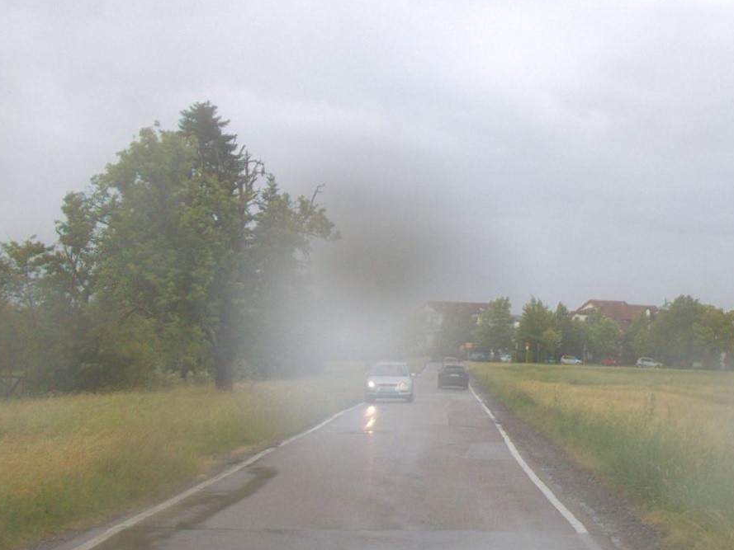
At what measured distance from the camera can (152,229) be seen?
158 ft

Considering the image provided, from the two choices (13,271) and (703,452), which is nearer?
(703,452)

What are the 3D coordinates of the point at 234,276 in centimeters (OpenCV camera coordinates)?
(-432, 8, 4493)

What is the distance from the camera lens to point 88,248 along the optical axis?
5619cm

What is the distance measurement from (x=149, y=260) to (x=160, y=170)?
130 inches

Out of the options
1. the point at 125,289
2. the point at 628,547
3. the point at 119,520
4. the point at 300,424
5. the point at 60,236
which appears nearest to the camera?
the point at 628,547

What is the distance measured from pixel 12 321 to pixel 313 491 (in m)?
39.4

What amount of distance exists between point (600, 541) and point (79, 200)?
3937 centimetres

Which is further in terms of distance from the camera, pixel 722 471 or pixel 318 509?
pixel 318 509

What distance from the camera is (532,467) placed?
768 inches

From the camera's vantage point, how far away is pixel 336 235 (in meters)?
46.9

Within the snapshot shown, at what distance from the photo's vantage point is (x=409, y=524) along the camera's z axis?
13.1 meters

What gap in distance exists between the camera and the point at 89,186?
48.7m

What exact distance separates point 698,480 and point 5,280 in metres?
48.3

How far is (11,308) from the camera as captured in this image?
53087 millimetres

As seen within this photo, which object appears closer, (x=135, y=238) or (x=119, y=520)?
(x=119, y=520)

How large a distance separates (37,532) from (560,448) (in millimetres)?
13216

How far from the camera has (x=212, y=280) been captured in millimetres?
44150

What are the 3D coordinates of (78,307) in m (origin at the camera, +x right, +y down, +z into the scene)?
(-11.58, 1.33, 55.76)

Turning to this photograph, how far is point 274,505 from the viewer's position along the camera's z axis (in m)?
14.6

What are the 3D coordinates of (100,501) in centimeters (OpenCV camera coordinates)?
(-277, 227, 1425)

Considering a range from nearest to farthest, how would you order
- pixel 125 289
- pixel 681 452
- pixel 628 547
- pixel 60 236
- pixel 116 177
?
pixel 628 547, pixel 681 452, pixel 125 289, pixel 116 177, pixel 60 236

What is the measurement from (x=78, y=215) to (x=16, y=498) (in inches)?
1746
